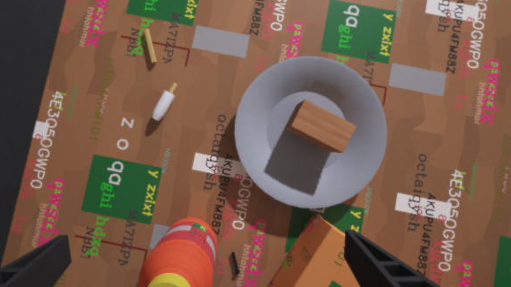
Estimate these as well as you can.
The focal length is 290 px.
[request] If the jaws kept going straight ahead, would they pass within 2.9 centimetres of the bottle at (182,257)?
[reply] No.
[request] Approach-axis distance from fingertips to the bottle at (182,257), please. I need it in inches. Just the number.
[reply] 3.1
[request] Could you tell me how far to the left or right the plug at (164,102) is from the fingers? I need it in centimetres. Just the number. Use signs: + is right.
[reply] -5.5
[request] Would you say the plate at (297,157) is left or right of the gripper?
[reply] right
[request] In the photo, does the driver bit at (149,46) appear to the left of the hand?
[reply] Yes.
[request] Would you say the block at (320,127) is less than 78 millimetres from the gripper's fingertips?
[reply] No.
